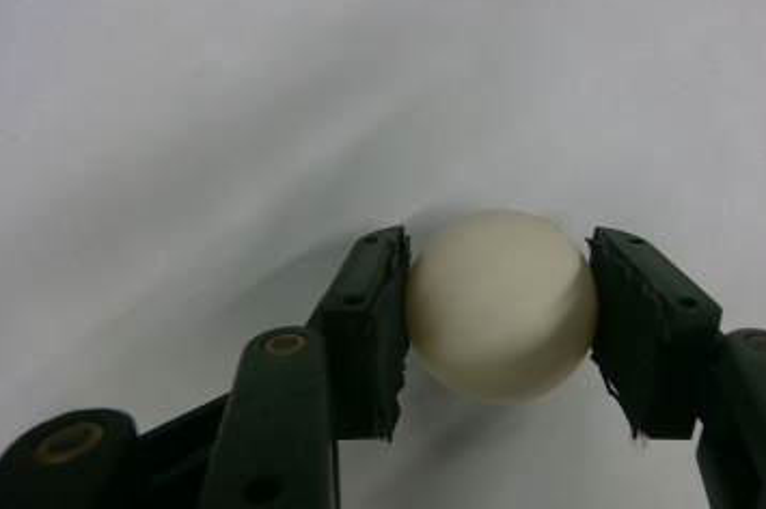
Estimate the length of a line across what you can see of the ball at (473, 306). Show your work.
Physical size ≈ 3.2 cm
Edges: (406, 306), (596, 306)
Apparent size = 596 - 406 = 190 px
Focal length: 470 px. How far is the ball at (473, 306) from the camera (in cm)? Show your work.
Distance = focal length × physical size / apparent size = 470 × 3.2 / 190 = 7.9 cm
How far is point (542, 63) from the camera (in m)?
0.12
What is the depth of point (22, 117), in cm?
11.6
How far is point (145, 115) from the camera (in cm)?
11.8
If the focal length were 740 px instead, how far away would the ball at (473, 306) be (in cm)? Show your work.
Distance = focal length × physical size / apparent size = 740 × 3.2 / 190 = 12.5 cm
